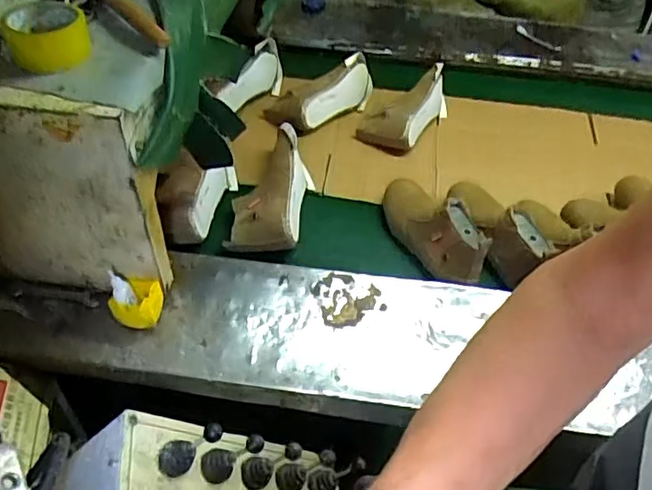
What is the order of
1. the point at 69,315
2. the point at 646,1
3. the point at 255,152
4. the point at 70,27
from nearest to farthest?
1. the point at 70,27
2. the point at 69,315
3. the point at 255,152
4. the point at 646,1

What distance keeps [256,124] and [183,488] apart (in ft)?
2.76

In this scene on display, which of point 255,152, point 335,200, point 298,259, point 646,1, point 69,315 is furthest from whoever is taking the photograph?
point 646,1

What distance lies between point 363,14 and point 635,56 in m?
0.71

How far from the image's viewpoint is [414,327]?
2.968ft

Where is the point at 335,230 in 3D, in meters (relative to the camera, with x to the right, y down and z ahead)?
(0.018, -0.028, 1.079)

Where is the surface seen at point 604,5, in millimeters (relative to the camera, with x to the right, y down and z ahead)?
(1039, -890, 2144)

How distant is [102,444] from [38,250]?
0.35m

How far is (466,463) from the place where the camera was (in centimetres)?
35.3

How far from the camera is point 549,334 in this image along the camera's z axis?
0.36 meters

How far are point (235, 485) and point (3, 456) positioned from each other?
1.308 feet

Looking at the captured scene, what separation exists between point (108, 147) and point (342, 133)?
67.1 centimetres

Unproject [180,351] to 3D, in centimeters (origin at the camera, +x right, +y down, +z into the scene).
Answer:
(-21.4, 15.6, 84.3)

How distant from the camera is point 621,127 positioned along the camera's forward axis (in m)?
1.37

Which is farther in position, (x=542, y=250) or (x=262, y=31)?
(x=262, y=31)

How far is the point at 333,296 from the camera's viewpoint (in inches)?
36.75

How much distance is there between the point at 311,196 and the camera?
113.4cm

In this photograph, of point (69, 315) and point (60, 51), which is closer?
point (60, 51)

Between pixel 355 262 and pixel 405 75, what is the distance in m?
0.62

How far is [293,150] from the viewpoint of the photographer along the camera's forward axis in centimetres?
110.5

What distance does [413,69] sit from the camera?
145.7 cm

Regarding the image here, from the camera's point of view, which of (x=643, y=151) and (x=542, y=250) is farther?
(x=643, y=151)

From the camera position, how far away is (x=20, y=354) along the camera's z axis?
0.83m
